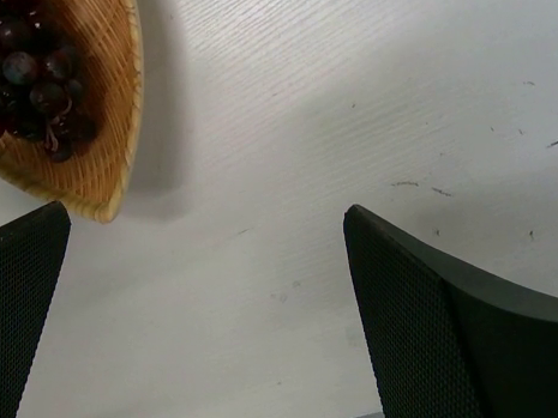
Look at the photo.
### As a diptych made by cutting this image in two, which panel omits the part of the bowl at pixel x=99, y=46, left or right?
right

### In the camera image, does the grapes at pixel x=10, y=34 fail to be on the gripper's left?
no

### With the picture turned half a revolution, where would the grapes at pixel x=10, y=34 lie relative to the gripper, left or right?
right

